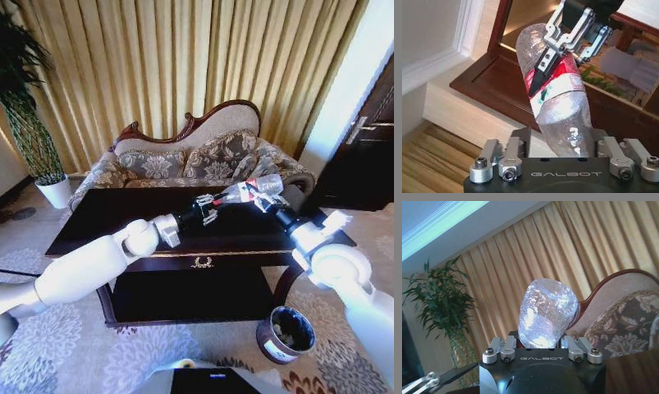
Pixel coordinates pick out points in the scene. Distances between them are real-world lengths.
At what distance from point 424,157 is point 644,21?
1.79 m

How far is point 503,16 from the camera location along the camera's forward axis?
73.55 inches

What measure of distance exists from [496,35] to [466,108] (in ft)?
1.94

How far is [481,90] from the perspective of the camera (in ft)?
5.67

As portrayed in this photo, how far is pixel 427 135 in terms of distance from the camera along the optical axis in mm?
2087

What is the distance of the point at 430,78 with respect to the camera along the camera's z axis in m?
1.79

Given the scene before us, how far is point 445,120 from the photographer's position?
194.5cm

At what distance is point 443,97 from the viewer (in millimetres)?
1811

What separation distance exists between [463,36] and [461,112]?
2.018ft

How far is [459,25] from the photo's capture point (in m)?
1.97

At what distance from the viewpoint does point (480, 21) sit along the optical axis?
195.0 cm

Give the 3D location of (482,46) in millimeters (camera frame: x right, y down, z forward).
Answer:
(-379, -398, 2057)

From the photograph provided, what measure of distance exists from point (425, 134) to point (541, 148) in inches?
36.65

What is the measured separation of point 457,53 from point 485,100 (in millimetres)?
621

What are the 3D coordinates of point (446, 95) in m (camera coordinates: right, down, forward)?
(-0.571, -0.007, 1.789)

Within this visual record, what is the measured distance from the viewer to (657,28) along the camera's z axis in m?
1.51

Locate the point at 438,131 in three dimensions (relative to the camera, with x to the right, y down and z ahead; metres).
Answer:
(-0.732, 0.278, 2.123)
